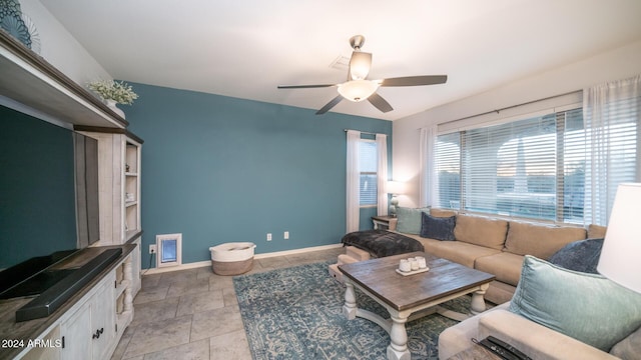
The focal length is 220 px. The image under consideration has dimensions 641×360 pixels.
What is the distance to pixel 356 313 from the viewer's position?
2105 millimetres

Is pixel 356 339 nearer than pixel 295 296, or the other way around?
pixel 356 339

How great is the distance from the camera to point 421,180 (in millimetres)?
4230

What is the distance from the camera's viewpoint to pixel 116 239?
208 centimetres

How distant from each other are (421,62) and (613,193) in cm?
231

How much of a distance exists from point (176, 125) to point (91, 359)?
275cm

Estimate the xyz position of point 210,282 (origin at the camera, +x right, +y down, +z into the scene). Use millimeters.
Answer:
(-1378, 1290, 2826)

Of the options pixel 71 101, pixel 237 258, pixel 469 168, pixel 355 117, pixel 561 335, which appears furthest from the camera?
pixel 355 117

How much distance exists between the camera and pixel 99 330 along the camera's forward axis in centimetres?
145

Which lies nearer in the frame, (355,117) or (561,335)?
(561,335)

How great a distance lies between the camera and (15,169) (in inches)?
46.7

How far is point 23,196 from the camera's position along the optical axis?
4.03ft

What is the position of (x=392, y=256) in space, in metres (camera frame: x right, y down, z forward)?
(0.81, 0.86, 2.53)

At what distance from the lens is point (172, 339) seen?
1.82 m

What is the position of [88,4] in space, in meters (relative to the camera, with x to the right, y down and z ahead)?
(-1.74, -1.32, 1.68)

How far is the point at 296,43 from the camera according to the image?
7.00 feet

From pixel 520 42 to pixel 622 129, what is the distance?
1.35 metres

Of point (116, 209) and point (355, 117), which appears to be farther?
point (355, 117)

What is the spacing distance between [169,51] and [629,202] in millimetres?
3249

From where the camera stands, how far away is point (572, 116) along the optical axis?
258cm

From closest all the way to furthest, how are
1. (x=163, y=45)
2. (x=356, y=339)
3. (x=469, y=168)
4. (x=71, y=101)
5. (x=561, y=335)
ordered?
(x=561, y=335)
(x=71, y=101)
(x=356, y=339)
(x=163, y=45)
(x=469, y=168)

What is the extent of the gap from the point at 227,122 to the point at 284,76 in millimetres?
1290

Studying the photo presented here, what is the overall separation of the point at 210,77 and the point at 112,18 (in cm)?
108
